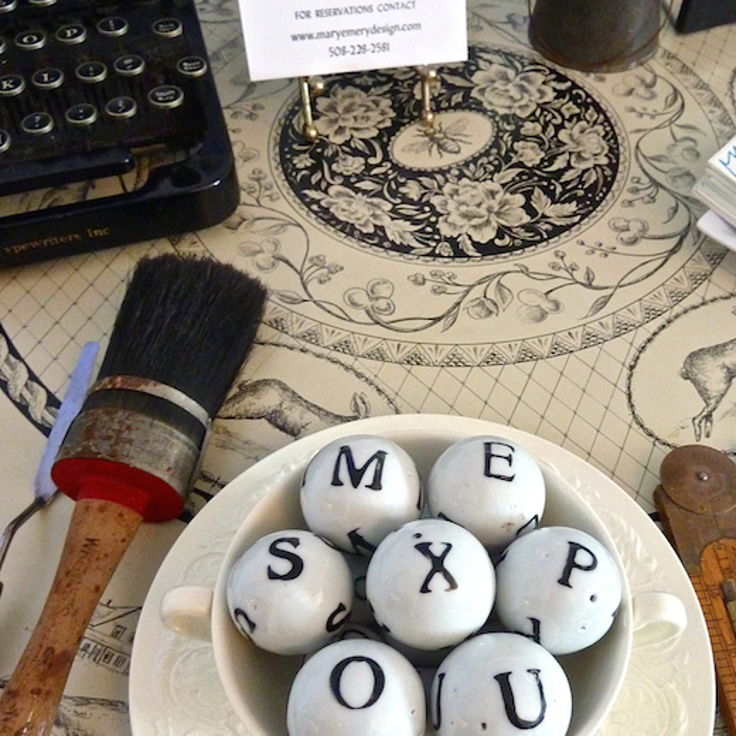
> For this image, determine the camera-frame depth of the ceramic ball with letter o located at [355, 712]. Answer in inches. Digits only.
12.4
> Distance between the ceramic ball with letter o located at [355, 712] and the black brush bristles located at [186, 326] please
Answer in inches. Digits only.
7.3
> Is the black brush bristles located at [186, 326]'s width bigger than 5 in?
nope
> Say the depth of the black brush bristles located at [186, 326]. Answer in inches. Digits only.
17.4
